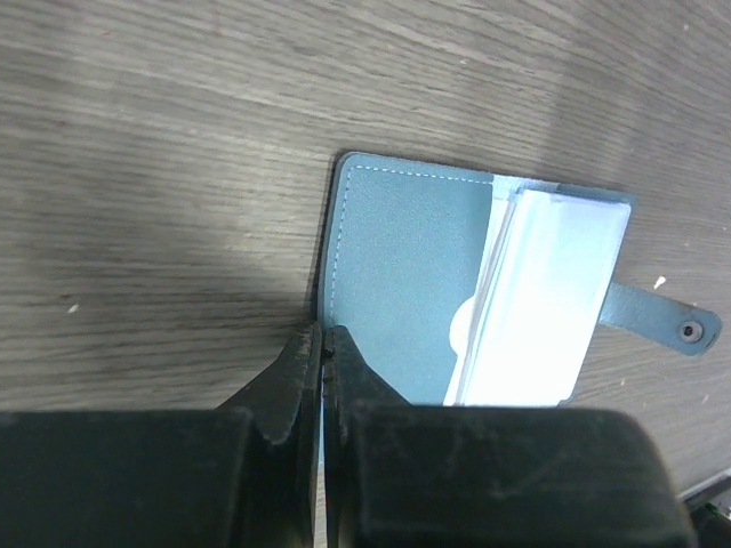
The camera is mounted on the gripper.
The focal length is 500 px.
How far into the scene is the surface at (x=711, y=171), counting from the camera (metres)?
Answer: 0.277 metres.
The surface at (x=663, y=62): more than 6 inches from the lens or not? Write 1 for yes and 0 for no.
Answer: 1
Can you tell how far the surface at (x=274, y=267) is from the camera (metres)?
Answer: 0.136 metres.
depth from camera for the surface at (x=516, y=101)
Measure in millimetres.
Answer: 171 millimetres.
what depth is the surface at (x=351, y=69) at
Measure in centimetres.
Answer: 13.1 centimetres.
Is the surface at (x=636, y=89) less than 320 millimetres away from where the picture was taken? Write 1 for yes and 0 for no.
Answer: 1
